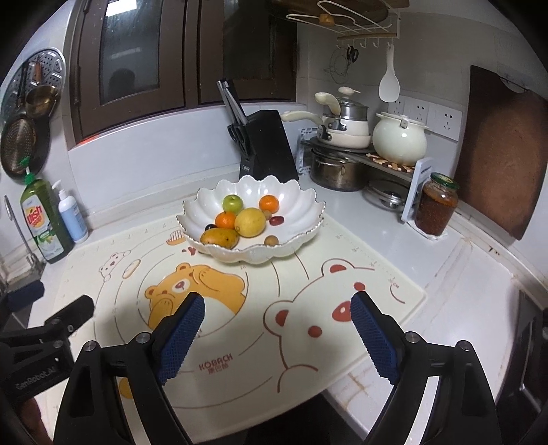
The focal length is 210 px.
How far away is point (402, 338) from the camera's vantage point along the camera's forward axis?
0.07m

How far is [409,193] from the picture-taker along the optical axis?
418mm

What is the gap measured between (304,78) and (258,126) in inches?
13.26

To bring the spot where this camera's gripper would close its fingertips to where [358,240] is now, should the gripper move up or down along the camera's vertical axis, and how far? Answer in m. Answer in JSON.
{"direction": "up", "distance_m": 0.026}

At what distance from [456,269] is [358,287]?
26.4 centimetres

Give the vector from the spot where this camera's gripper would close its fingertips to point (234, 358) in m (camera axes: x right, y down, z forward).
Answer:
(-0.055, 0.117, 0.099)

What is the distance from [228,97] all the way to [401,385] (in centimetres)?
54.1

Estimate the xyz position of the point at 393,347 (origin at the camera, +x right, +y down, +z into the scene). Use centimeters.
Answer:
(4.5, 4.3, 6.4)

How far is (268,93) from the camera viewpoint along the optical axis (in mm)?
618

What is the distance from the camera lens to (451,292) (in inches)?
11.44

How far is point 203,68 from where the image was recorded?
0.46 m

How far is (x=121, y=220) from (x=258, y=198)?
0.41 metres

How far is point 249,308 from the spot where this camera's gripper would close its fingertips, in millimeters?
181

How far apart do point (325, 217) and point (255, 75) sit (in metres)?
0.54

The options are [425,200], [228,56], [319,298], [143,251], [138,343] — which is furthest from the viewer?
[228,56]

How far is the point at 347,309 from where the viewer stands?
0.29m

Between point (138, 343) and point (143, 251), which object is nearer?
point (138, 343)

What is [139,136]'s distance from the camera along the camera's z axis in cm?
43.3

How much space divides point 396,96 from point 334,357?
23.98 inches

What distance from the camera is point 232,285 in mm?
327

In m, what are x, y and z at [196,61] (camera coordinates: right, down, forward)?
(-0.241, -0.522, 0.438)

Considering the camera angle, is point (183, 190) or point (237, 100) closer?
point (237, 100)

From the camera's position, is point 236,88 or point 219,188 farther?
point 236,88

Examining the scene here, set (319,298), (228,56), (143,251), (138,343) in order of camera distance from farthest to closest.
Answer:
(228,56), (143,251), (319,298), (138,343)

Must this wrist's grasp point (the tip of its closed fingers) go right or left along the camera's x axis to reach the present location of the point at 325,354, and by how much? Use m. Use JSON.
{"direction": "right", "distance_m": 0.061}

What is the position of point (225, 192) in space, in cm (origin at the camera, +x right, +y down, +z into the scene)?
(-12.6, -10.5, 49.6)

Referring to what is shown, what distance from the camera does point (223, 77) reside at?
50.9cm
